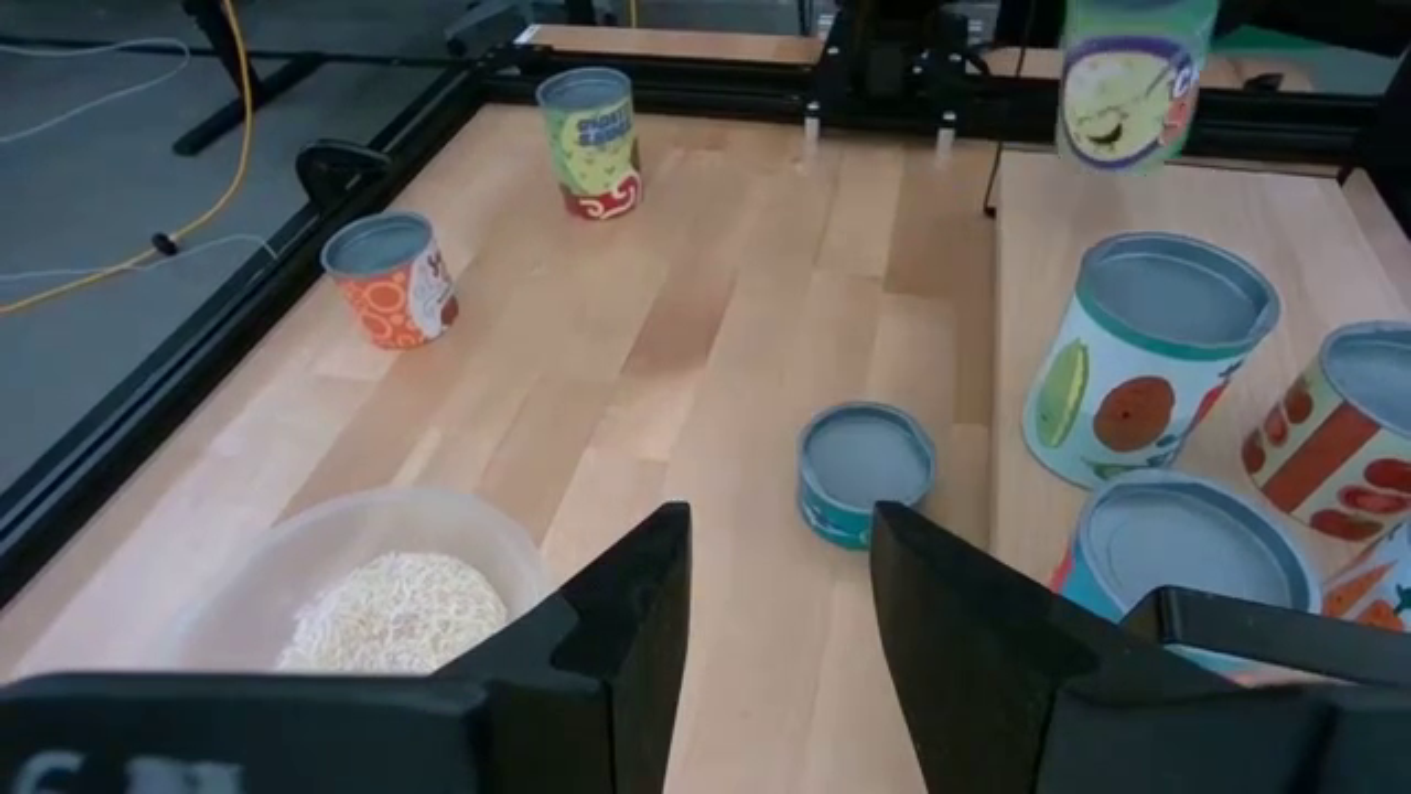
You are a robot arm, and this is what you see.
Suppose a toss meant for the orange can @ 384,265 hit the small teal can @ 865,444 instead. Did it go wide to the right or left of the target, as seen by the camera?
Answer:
right
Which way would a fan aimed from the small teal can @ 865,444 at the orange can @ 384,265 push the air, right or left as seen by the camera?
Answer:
left
